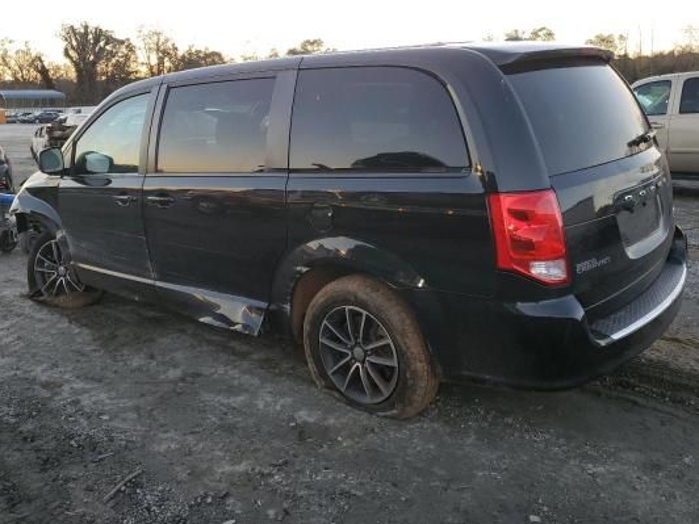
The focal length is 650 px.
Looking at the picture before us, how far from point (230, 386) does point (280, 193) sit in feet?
3.93

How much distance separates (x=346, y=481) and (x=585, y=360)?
1.15 m

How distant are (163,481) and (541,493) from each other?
64.3 inches

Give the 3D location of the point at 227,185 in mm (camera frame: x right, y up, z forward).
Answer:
(-691, 433, 3679)

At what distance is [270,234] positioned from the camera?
3.52 meters

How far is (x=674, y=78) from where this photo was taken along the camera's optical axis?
33.8ft

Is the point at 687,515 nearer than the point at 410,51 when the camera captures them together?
Yes

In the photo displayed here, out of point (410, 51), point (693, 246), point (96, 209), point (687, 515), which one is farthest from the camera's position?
point (693, 246)

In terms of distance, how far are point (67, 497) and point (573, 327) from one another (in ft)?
7.42

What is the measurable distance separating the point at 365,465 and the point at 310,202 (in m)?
1.30

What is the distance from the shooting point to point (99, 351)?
14.3ft

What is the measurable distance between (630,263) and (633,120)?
2.98 feet

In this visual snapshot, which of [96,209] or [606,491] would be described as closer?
[606,491]

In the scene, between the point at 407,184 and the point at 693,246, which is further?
the point at 693,246

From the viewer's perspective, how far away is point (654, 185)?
3.39 m

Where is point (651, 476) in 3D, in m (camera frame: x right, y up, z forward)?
(1.29, -0.92, 2.83)

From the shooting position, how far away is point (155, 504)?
2.73 metres

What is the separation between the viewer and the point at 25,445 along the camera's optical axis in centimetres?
318

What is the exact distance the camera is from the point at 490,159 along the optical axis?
272 cm

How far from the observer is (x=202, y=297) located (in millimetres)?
4013

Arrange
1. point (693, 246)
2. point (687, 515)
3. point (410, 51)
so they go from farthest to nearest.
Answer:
point (693, 246) → point (410, 51) → point (687, 515)

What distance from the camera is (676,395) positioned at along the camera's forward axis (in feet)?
11.5

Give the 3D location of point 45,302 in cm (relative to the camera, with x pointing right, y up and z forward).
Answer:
(-255, -34, 541)
